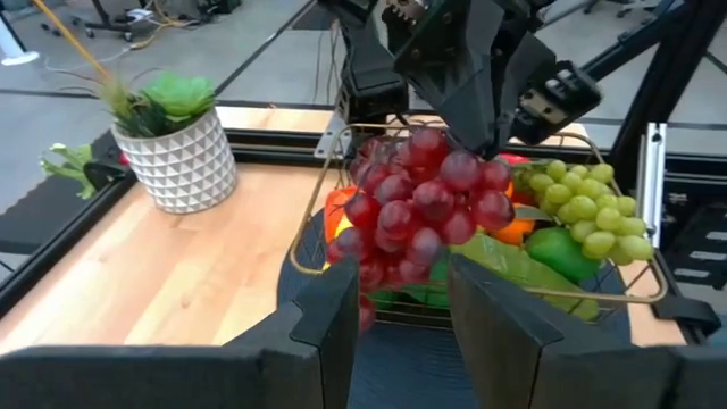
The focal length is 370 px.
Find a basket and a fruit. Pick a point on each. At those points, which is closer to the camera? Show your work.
Basket: pixel (632, 284), depth ≈ 39.5 cm
Fruit: pixel (493, 211), depth ≈ 16.7 cm
Depths: 16.7 < 39.5
Closer to the camera: fruit
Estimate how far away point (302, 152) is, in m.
0.596
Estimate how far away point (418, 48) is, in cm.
19.7
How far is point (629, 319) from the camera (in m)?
0.373
